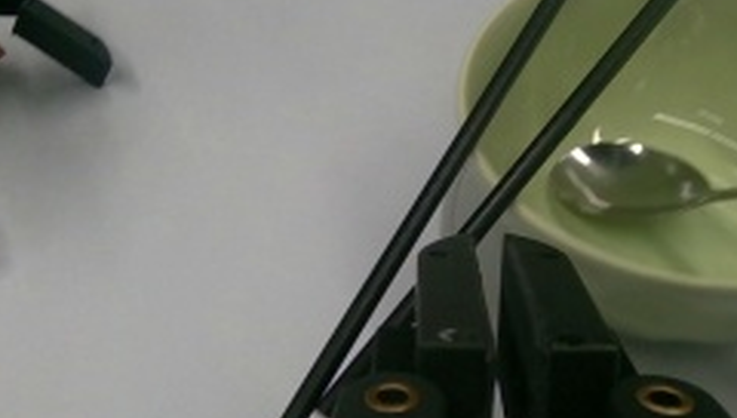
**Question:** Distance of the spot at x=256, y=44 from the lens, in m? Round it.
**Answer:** 0.32 meters.

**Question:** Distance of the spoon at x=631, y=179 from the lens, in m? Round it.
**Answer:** 0.21 meters.

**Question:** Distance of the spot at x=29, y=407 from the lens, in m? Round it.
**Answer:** 0.22 meters.

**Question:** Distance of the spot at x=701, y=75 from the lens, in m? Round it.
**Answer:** 0.21 meters.

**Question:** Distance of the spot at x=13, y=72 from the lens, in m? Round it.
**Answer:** 0.33 meters.

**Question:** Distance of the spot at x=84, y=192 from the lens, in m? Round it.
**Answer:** 0.27 meters.

